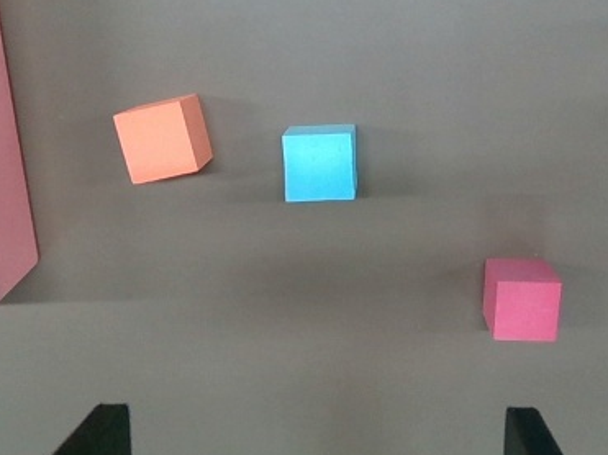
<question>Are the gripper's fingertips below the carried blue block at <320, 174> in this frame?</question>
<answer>Yes.</answer>
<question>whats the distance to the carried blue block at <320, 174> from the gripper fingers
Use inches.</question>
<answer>Roughly 15 in.</answer>
